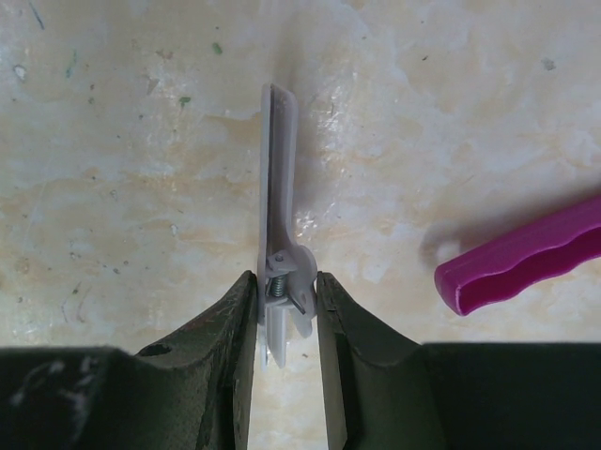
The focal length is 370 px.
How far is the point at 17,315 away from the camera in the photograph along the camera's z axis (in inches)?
7.62

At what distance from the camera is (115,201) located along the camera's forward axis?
0.547ft

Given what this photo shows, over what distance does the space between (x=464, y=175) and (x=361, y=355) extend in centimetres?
13.6

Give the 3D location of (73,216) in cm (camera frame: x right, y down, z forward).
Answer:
(-10.5, -0.6, 16.9)

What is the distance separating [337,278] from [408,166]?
0.228 feet

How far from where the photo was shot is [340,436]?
0.077m

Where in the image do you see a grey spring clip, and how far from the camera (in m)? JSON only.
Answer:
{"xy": [281, 282], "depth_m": 0.142}

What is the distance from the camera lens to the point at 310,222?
18.0cm

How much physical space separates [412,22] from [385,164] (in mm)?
57

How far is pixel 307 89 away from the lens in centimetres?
15.0

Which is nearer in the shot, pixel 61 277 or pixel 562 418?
pixel 562 418

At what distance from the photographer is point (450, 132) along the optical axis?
0.536 ft

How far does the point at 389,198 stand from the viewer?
17.7 cm

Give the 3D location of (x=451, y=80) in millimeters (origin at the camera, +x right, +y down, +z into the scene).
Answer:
(63, -62, 153)

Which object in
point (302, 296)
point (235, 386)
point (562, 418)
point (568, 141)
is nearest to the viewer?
point (562, 418)

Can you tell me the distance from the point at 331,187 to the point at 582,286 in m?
0.167

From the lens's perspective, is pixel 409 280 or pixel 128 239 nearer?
pixel 128 239

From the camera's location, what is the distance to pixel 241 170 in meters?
0.164
